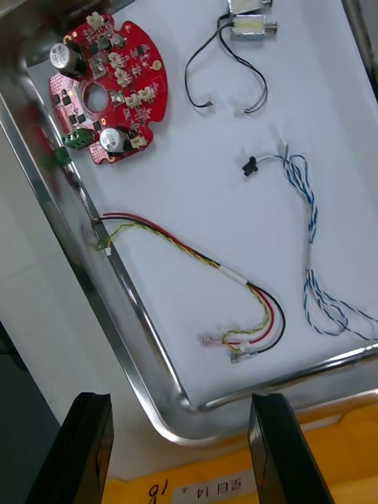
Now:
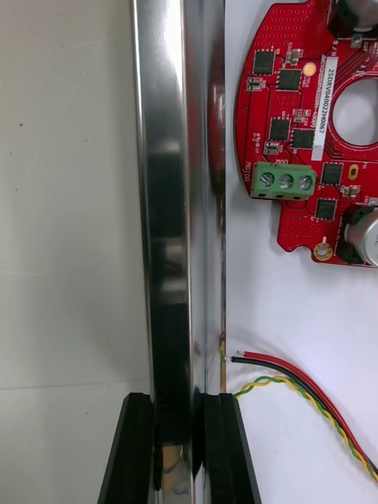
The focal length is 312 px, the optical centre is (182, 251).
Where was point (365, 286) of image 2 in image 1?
[142, 165]
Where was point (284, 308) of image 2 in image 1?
[114, 189]
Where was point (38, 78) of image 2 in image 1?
out of view
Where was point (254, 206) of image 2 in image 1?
[81, 152]
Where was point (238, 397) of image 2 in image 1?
[117, 240]
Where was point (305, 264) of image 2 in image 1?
[113, 167]
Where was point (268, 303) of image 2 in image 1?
[106, 190]
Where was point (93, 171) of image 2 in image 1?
[23, 166]
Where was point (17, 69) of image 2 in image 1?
out of view
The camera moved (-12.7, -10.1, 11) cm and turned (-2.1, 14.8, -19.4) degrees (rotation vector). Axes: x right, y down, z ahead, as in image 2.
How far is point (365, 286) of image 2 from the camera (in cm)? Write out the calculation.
In image 1: (142, 165)
Lens distortion: small
Without the rotation = (142, 165) rotated by (2.1, -14.8, 19.4) degrees = (92, 124)
Parallax in x = 92 - 365 = -273 px
Pixels from centre = 92 - 182 = -90 px
Depth = (focal length * move right - pixels from centre * move ahead) / parallax = (312 * (-12.7) - (-90) * 11) / (-273) = (-3962.4 - (-990)) / (-273) = -2972.4 / (-273) = 10.9 cm
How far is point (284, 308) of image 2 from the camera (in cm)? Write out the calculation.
In image 1: (114, 189)
Lens distortion: small
Without the rotation = (114, 189) rotated by (2.1, -14.8, 19.4) degrees = (53, 136)
Parallax in x = 53 - 284 = -231 px
Pixels from centre = 53 - 182 = -129 px
Depth = (focal length * move right - pixels from centre * move ahead) / parallax = (312 * (-12.7) - (-129) * 11) / (-231) = (-3962.4 - (-1419)) / (-231) = -2543.4 / (-231) = 11.0 cm
